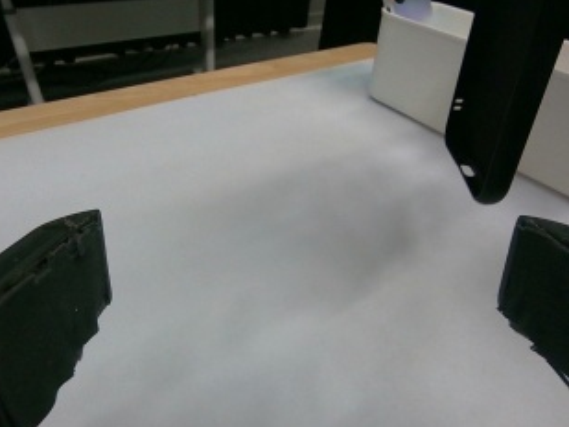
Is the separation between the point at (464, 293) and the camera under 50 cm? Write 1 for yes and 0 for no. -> 1
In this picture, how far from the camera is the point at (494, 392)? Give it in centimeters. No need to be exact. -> 21 cm
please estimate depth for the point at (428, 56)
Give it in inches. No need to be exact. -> 16 in
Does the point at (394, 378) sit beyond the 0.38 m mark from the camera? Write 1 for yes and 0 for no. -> 0
